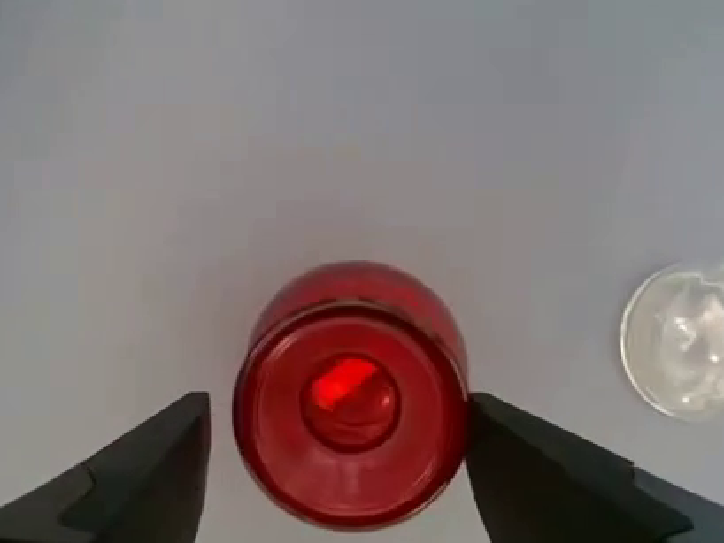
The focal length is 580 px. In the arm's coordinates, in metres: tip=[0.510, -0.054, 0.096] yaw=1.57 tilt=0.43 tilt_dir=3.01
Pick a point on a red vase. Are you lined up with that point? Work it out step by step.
Red vase: at (353, 390)
Spot straight below the gripper: (334, 415)
Gap right in the image ~ 0.000 m
Gap up in the image ~ 0.005 m
Image right, in the arm's axes = (cos(yaw), sin(yaw)) = (cos(1.57), sin(1.57)) = (0.001, 1.000)
Image up, in the arm's axes = (-sin(yaw), cos(yaw)) = (-1.000, 0.001)
Move = gap right * image right + gap up * image up = 0.000 * (0.001, 1.000) + 0.005 * (-1.000, 0.001) = (-0.005, 0.000) m
Target = tip + move = (0.510, -0.054) + (-0.005, 0.000) = (0.505, -0.054) m
Distance to move = sqrt((-0.005)**2 + 0.000**2) = 0.005 m
Lined up (within 0.02 m)? 0.005 < 0.02, so yes
